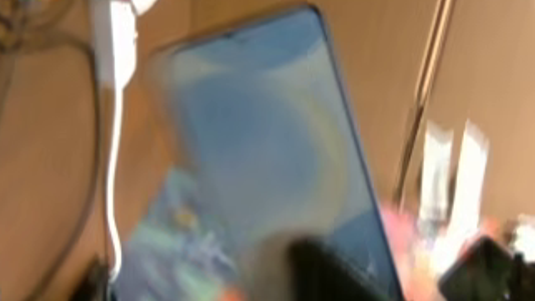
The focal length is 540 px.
Input: How far are the gripper fingertips from the phone at <248, 78> (mm)? Tell me briefly.
Output: Distance from the fingertips to the phone at <248, 78>: 141 mm.
